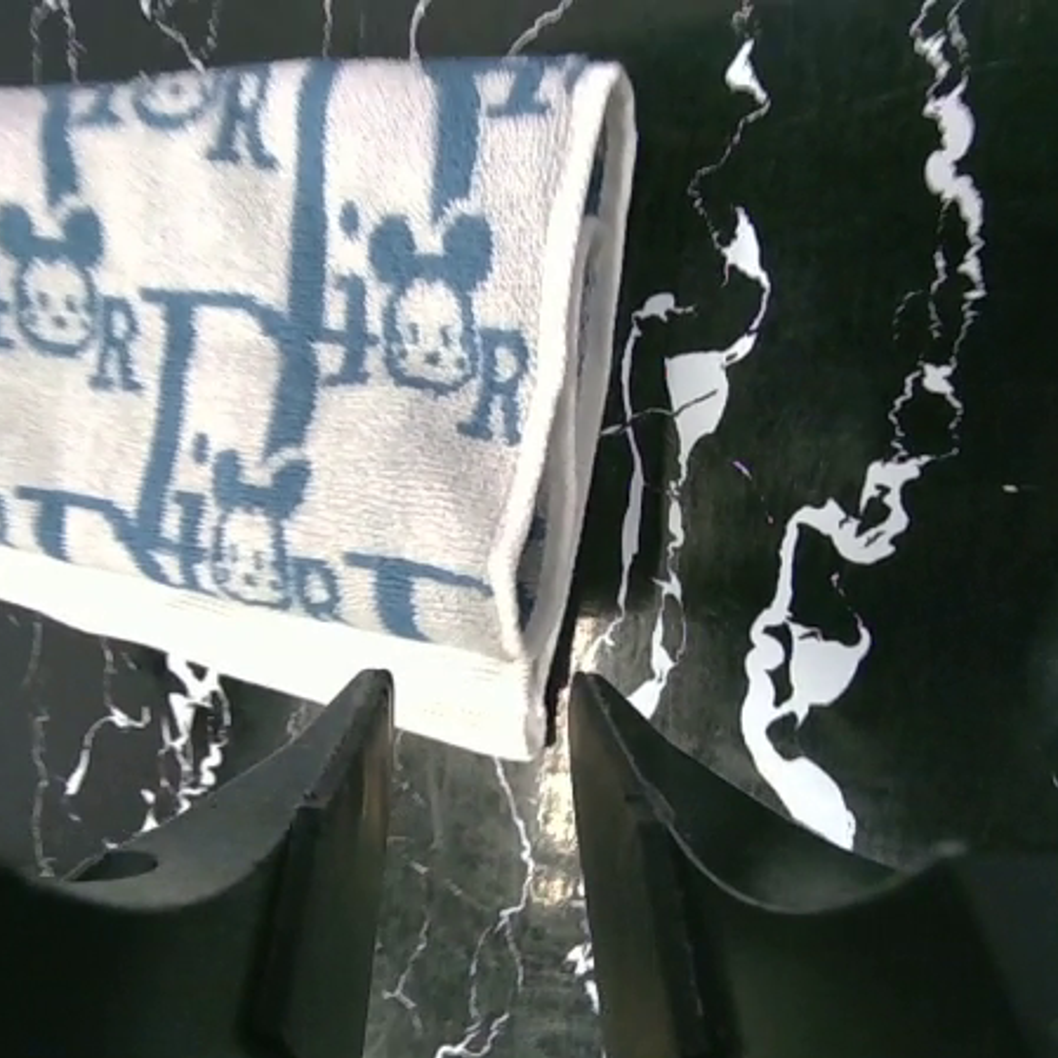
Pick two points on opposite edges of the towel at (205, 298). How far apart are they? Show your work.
True size ≈ 15.4 cm
Opposite edges: (144, 645), (247, 67)
Apparent size = √((247 - 144)² + (645 - 67)²) = 587 px
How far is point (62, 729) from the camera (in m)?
0.298
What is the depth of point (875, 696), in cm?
18.3
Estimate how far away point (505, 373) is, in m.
0.180
